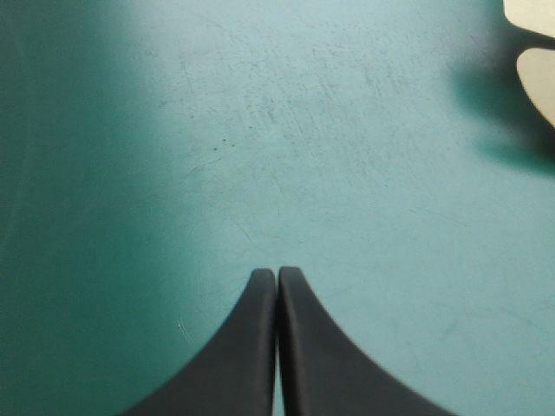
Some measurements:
ok so the spot at pixel column 417, row 87 and the spot at pixel column 535, row 238, which one is further away from the camera in this shot
the spot at pixel column 417, row 87
I'd like the distance from the camera to the spot at pixel column 335, row 315.
30.6 cm
How far off is the spot at pixel column 395, row 147 from whoever took this picture?
40.2 cm
